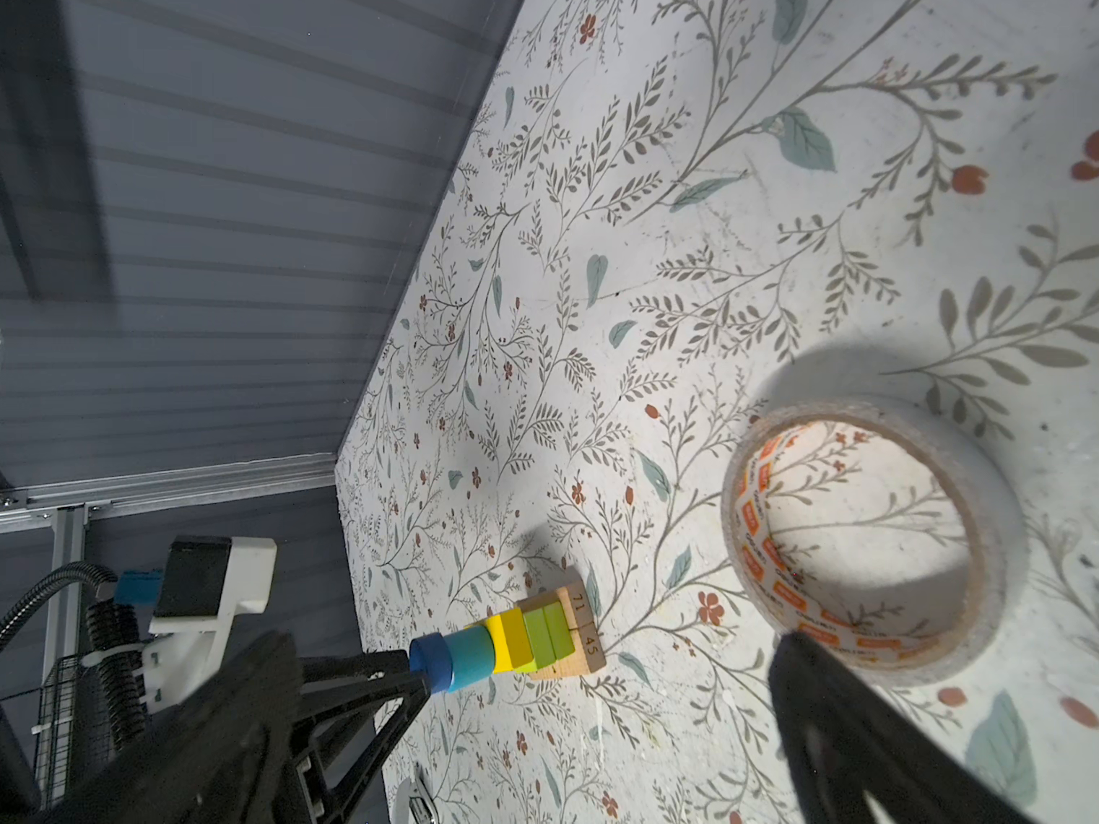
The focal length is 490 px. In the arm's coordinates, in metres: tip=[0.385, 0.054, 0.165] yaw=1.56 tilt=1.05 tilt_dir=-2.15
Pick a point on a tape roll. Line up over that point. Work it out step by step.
Tape roll: pixel (992, 512)
Where the gripper would land: (871, 527)
Offset right in the image ≈ 0.039 m
Offset up in the image ≈ 0.015 m
Image right, in the arm's axes = (cos(yaw), sin(yaw)) = (cos(1.56), sin(1.56)) = (0.011, 1.000)
Image up, in the arm's axes = (-sin(yaw), cos(yaw)) = (-1.000, 0.011)
Move = offset right × image right + offset up × image up = 0.039 × (0.011, 1.000) + 0.015 × (-1.000, 0.011) = (-0.015, 0.039) m
New position = tip + move = (0.385, 0.054) + (-0.015, 0.039) = (0.370, 0.093) m
Length of the move = √((-0.015)² + 0.039²) = 0.042 m
Already lined up (within 0.02 m)? 0.042 ≥ 0.02, so no
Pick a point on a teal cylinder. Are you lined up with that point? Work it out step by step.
Teal cylinder: pixel (471, 655)
Where the gripper would land: (871, 527)
Offset right in the image ≈ -0.187 m
Offset up in the image ≈ -0.100 m
Image right, in the arm's axes = (cos(yaw), sin(yaw)) = (cos(1.56), sin(1.56)) = (0.011, 1.000)
Image up, in the arm's axes = (-sin(yaw), cos(yaw)) = (-1.000, 0.011)
Move = offset right × image right + offset up × image up = -0.187 × (0.011, 1.000) + (-0.100) × (-1.000, 0.011) = (0.098, -0.188) m
New position = tip + move = (0.385, 0.054) + (0.098, -0.188) = (0.483, -0.134) m
Length of the move = √(0.098² + (-0.188)²) = 0.212 m
Lined up (within 0.02 m)? 0.212 ≥ 0.02, so no
